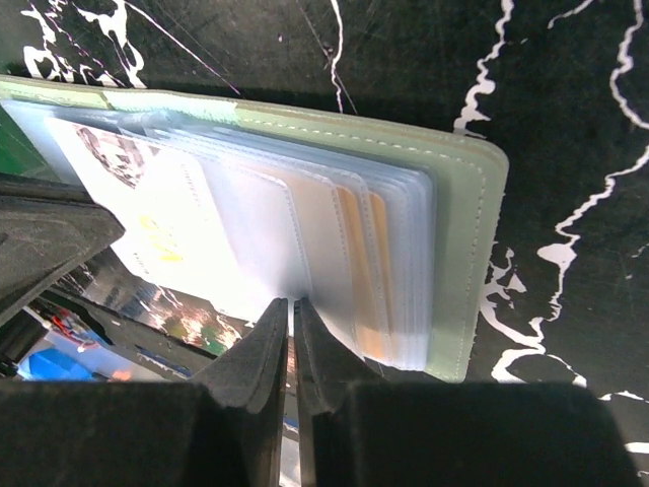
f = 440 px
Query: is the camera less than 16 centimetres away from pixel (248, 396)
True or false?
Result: True
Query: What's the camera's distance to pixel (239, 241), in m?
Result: I'd estimate 0.133 metres.
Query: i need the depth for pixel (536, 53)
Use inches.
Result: Looks like 2.7 inches.
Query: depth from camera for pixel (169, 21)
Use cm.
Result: 9.3 centimetres, roughly.
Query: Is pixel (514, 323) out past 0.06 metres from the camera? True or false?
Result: True
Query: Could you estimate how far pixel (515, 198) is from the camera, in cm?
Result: It's about 9.1 centimetres away.
